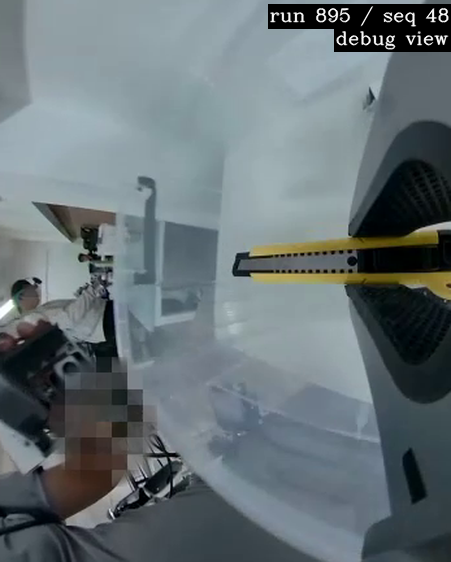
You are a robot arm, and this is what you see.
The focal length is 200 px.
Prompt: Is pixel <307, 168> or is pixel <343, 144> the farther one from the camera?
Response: pixel <307, 168>

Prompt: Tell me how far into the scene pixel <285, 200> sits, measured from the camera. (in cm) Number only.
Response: 36.9

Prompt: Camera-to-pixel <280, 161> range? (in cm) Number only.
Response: 37.3

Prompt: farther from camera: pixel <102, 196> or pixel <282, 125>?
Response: pixel <102, 196>

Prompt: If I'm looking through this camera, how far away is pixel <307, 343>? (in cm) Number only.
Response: 34.5

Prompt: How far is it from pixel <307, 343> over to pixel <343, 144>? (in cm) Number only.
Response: 37.6

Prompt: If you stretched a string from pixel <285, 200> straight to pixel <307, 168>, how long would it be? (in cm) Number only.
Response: 8.0

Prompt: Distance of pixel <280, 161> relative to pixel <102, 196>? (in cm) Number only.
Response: 53.5

